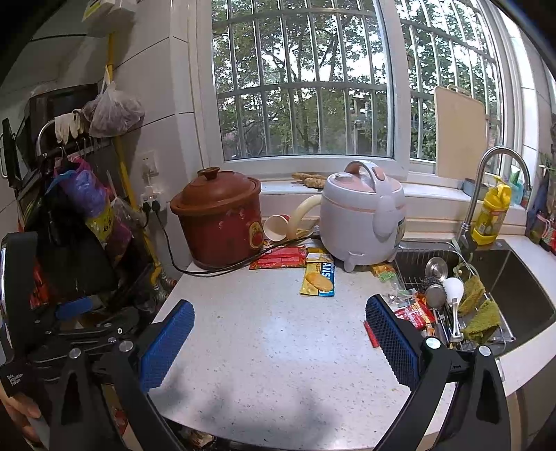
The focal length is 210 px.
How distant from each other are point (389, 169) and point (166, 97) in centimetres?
76.1

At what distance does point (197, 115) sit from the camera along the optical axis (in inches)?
23.94

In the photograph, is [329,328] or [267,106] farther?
[267,106]

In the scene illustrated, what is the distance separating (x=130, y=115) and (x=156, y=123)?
100 mm

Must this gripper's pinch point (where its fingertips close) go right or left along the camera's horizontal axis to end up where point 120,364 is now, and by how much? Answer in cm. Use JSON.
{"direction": "left", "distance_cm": 6.1}

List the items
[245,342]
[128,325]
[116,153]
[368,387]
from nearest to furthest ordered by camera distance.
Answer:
1. [128,325]
2. [368,387]
3. [245,342]
4. [116,153]

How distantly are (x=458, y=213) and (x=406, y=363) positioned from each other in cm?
75.6

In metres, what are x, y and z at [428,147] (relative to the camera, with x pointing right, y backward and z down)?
(0.638, -0.686, -0.399)

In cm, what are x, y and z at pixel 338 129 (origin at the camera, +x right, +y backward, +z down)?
(22.6, -72.7, -43.0)

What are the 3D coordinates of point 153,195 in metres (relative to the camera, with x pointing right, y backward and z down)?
(-0.437, -0.635, -0.158)

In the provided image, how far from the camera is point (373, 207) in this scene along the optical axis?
0.379 m

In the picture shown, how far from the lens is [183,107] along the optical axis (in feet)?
1.766

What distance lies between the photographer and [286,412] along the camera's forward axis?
0.761ft

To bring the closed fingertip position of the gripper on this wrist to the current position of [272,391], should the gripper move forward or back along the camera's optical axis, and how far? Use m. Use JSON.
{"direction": "forward", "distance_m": 0.135}

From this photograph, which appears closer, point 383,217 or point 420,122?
point 383,217

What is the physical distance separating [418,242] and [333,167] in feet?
1.170

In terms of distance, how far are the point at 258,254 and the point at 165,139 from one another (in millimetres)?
474

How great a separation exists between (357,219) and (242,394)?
14.74 inches

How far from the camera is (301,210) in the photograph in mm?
503

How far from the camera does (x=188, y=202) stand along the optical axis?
17.41 inches

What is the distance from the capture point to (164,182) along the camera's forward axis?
2.104ft

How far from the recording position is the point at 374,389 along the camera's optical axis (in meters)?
0.241

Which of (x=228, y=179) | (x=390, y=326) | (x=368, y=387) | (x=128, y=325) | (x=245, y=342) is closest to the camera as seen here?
(x=390, y=326)

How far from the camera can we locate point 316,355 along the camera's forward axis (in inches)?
12.27

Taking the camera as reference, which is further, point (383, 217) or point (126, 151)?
point (126, 151)

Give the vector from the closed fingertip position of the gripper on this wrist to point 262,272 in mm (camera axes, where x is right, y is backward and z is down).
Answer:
(-42, -379, 39)

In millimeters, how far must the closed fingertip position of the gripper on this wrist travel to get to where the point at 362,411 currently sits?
254
